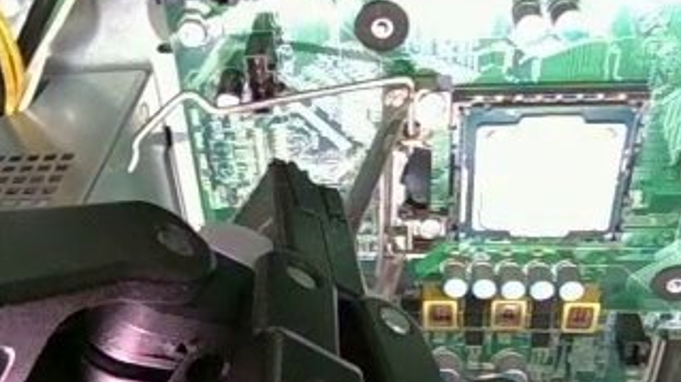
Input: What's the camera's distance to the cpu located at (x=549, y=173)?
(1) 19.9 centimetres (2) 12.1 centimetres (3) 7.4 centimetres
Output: (1) 19.9 centimetres
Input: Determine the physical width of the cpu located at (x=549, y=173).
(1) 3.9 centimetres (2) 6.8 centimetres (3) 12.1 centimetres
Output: (1) 3.9 centimetres
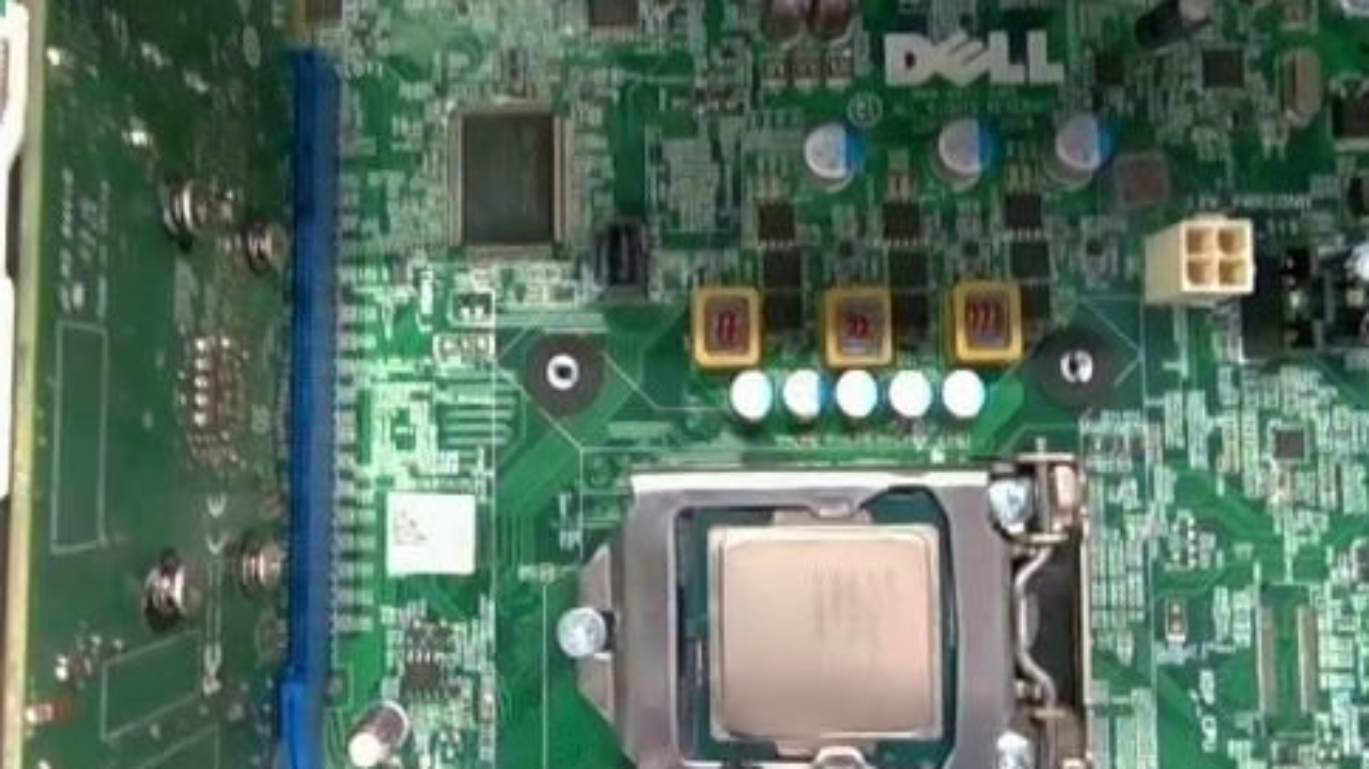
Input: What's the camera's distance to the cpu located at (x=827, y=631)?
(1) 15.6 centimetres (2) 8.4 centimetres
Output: (1) 15.6 centimetres
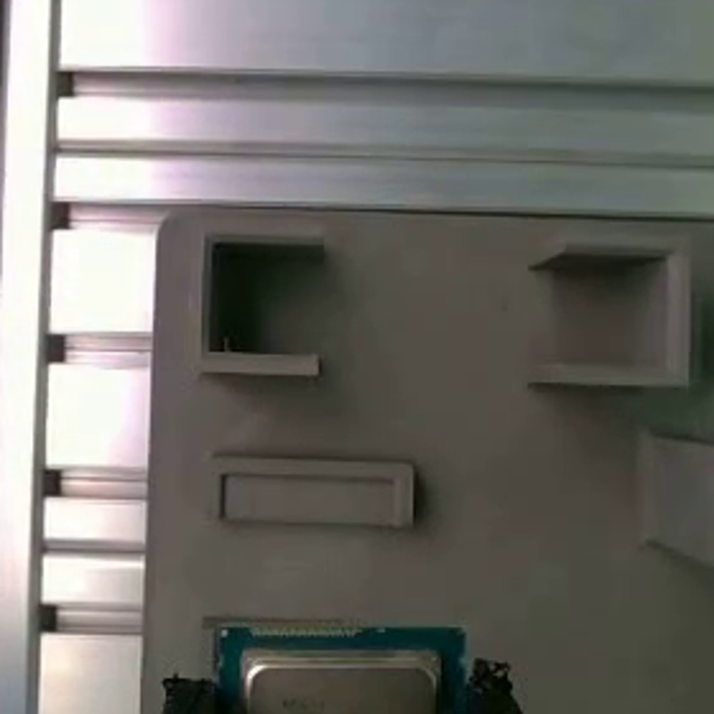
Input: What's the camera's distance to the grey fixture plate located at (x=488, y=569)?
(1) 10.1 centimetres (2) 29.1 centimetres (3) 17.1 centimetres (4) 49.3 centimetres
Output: (2) 29.1 centimetres
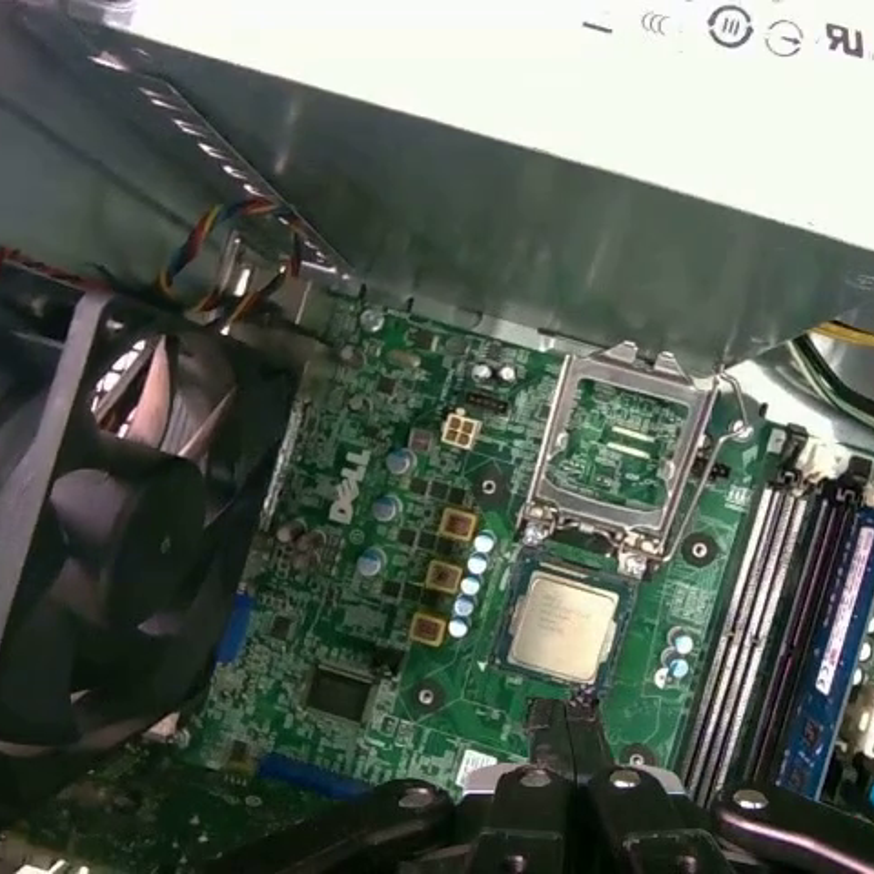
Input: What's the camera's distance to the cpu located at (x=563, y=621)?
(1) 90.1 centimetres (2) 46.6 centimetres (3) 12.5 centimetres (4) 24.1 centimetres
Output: (4) 24.1 centimetres
